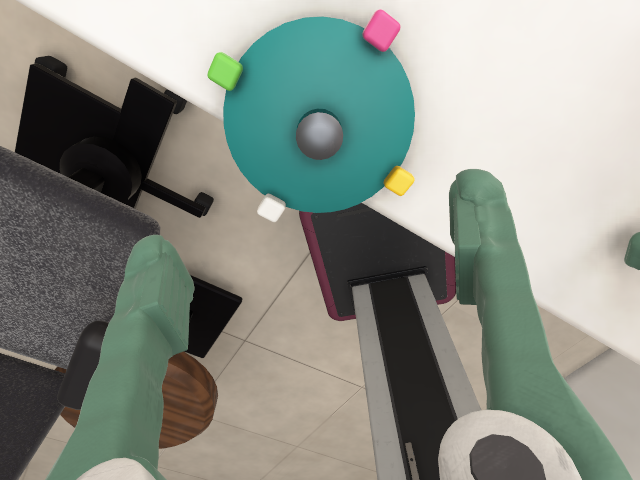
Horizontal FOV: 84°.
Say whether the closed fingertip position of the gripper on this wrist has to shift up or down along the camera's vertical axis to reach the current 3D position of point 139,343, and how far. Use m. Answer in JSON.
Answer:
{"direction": "down", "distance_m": 0.029}

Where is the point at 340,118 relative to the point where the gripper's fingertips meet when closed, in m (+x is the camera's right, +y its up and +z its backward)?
(0.016, 0.071, -0.078)

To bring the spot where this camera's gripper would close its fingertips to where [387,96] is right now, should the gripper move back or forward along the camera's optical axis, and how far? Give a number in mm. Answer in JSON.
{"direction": "forward", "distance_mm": 73}

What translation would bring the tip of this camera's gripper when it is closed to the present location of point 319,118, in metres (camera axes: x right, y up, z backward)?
(0.003, 0.067, -0.067)

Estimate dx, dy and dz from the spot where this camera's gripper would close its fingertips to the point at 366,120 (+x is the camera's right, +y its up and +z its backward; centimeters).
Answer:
(3.1, 7.0, -7.9)

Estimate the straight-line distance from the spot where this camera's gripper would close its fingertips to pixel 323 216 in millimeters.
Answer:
761

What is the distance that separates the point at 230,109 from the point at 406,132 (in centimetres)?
11.0

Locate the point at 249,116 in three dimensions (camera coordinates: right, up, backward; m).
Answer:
(-0.042, 0.074, -0.214)

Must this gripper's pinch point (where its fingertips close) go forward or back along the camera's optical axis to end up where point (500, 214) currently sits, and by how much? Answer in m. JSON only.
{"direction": "back", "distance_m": 0.033}

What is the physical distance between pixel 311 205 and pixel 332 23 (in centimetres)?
11.0

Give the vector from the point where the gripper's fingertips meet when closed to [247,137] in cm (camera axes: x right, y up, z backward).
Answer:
(-4.2, 6.2, -8.5)

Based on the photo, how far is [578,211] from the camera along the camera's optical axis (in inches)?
11.33

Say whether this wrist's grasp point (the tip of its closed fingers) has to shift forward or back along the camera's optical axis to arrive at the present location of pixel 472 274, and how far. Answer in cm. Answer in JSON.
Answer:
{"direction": "back", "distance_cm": 3.9}

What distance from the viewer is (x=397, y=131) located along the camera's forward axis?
221 millimetres

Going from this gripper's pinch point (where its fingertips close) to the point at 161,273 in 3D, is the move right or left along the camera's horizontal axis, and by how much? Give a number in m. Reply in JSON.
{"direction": "left", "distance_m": 0.048}

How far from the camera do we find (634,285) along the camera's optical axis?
13.00 inches

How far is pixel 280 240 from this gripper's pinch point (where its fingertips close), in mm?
1089

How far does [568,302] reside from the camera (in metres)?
0.341

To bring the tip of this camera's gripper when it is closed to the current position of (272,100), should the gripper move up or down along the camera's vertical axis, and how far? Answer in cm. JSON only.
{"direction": "up", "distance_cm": 8.0}

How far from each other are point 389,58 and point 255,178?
4.32 inches
